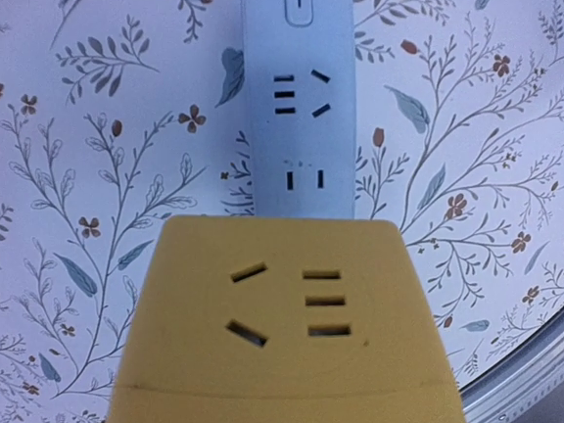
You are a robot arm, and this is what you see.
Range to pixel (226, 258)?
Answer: The camera is separated from pixel (226, 258) by 2.6 in.
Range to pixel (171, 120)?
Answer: The camera is separated from pixel (171, 120) by 5.8 in.
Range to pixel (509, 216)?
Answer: The camera is separated from pixel (509, 216) by 7.4 in.
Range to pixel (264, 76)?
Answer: The camera is separated from pixel (264, 76) by 4.7 in.
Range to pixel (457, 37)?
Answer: The camera is separated from pixel (457, 37) by 5.7 in.
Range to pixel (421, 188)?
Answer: The camera is separated from pixel (421, 188) by 6.8 in.
